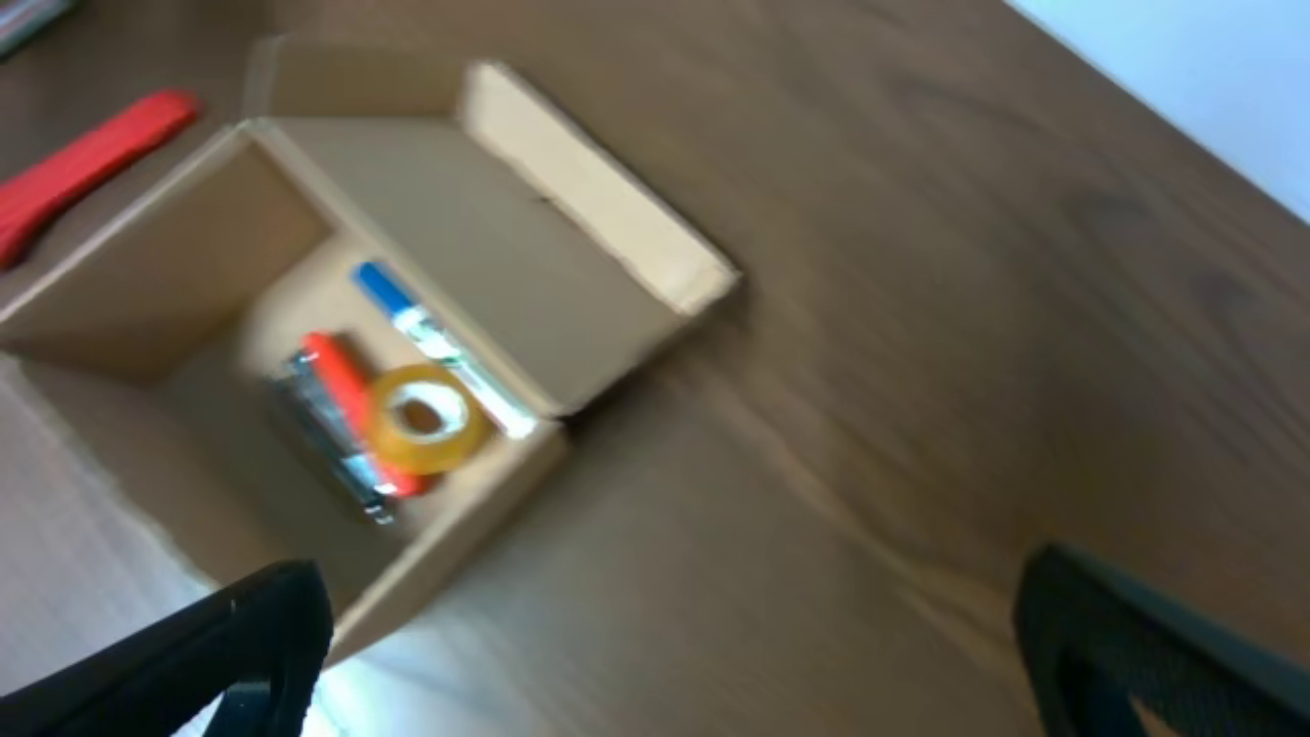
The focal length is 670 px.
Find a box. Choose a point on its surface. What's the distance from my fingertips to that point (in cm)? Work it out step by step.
Where the fingertips would meet: at (647, 609), depth ~ 9.5 cm
Box: at (402, 160), depth ~ 33.3 cm
Ahead = object depth - fingertip depth = 33.3 - 9.5 = 23.8 cm
Right of the fingertips ~ -12.4 cm
Down from the fingertips ~ -13.8 cm
Distance = sqrt(ahead**2 + right**2 + down**2) = sqrt(23.8**2 + (-12.4)**2 + (-13.8)**2) = 30.2 cm
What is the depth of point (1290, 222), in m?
0.410
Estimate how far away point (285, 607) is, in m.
0.079
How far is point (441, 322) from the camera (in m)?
0.272
